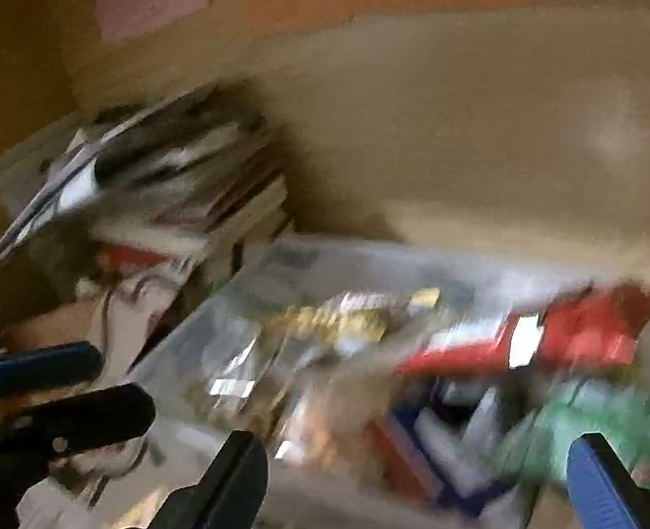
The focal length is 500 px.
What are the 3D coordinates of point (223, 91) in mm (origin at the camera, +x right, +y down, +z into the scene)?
(-86, -139, 388)

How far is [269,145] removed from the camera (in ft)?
1.25

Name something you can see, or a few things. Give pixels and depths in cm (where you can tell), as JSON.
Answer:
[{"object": "green packet", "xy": [600, 429]}, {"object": "blue-and-white packet", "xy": [435, 453], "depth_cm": 16.9}]

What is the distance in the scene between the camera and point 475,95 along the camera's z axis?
0.29 meters

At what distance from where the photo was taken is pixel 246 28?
1.133 feet

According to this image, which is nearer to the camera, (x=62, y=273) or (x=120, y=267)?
(x=120, y=267)

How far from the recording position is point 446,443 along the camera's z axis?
6.63 inches

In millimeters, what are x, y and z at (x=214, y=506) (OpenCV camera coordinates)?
(-22, 43, 83)

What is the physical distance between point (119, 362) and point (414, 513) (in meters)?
0.27

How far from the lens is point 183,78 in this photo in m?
0.40

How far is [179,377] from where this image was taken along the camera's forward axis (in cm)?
25.7

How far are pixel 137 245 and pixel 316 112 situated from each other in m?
0.17

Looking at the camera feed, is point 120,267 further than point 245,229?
Yes

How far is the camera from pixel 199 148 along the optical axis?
32.0cm

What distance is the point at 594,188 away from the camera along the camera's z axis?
0.28 metres

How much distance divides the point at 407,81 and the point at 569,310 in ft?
0.68

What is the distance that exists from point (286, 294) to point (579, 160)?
206mm
